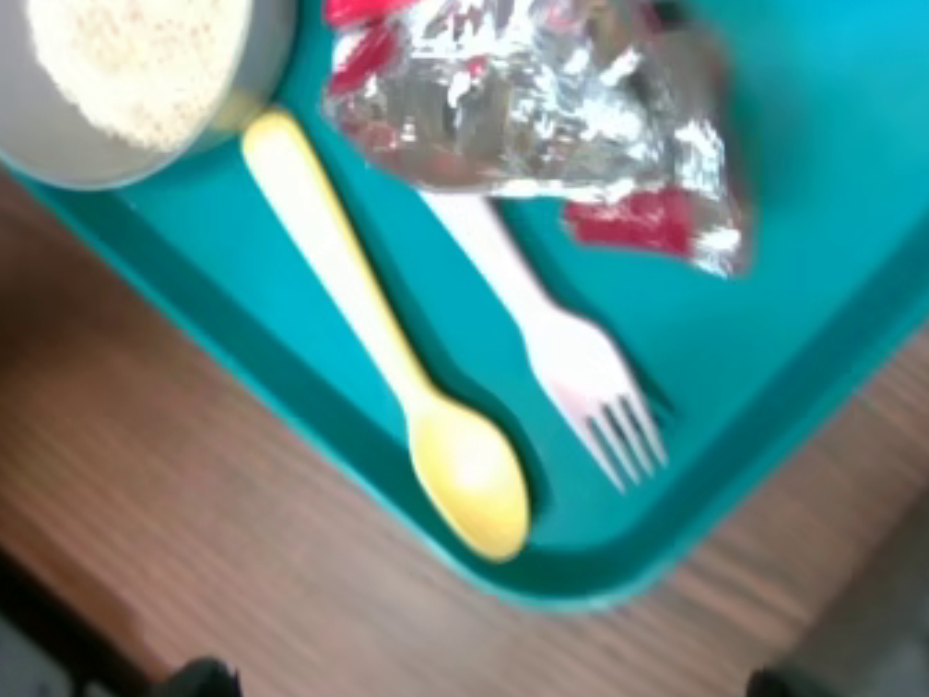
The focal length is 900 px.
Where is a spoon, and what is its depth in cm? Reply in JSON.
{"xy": [463, 454], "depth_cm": 28.7}
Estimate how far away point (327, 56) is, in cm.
28.3
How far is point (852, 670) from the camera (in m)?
0.239
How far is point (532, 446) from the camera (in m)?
0.291
